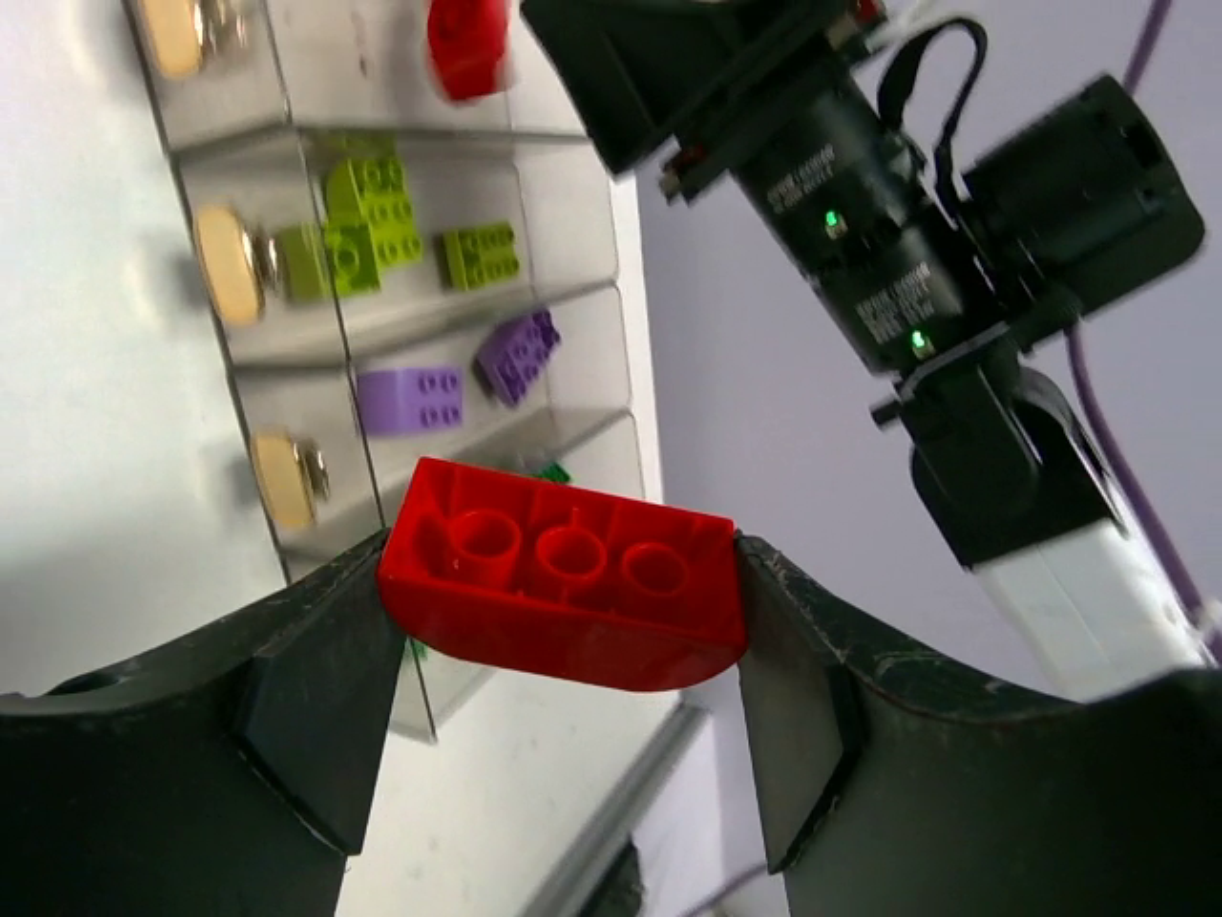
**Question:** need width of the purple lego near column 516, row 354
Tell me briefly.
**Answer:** Best guess: 3.4 cm.

